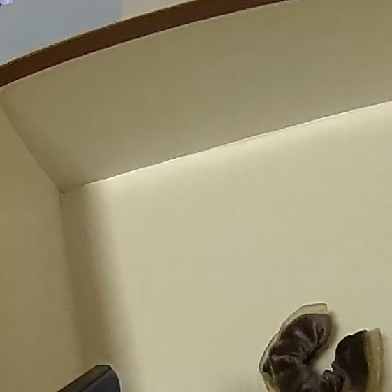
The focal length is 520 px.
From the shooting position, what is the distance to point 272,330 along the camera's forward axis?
10.81 inches

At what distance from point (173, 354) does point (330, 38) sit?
0.649 feet

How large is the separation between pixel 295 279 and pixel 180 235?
75 millimetres

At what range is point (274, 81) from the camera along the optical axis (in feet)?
0.992

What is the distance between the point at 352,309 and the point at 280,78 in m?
0.141

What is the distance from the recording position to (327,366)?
24.7cm

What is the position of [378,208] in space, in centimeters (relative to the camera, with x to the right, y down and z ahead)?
(10.9, 0.7, 30.0)

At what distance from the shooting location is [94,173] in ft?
1.109

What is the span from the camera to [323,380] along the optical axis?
8.90 inches

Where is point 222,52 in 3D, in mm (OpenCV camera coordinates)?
(13, -78, 277)

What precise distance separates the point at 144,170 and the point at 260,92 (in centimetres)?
9.2

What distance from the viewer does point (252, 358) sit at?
269 mm

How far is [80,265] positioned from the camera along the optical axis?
0.315m

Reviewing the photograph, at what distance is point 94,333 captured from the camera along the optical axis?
291 mm

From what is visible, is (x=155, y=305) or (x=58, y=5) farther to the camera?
(x=58, y=5)

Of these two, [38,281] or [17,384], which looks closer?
[17,384]

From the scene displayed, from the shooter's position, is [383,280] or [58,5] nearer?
[383,280]
